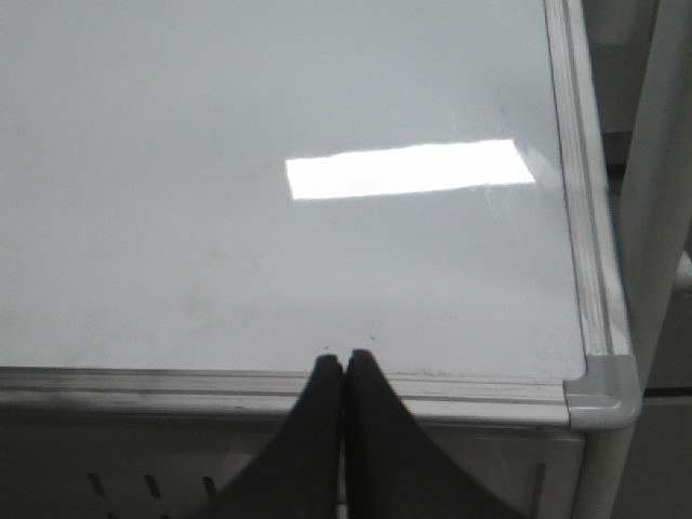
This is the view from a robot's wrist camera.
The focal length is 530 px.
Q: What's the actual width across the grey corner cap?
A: It's about 3.1 cm across.
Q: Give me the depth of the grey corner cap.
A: 23.4 cm, roughly.
